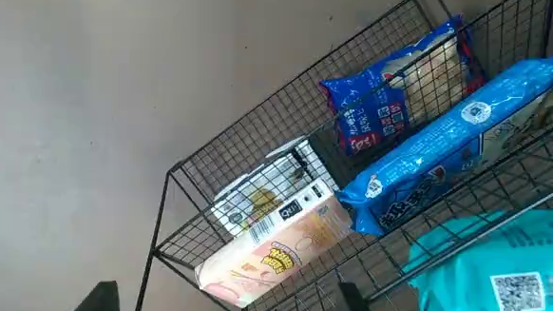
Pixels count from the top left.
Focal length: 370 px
Input: vertical gripper-frame offset to the blue snack bag at (469, 136), in inches?
Output: up by 2.1 in
Input: Sideways adjustment for the blue snack bag at (469, 136), in inches?
Output: right by 7.7 in
Input: How far forward, along the gripper's axis, is the blue snack bag at (469, 136) from the tips of the jaws, in inches?
Output: 6.5 in
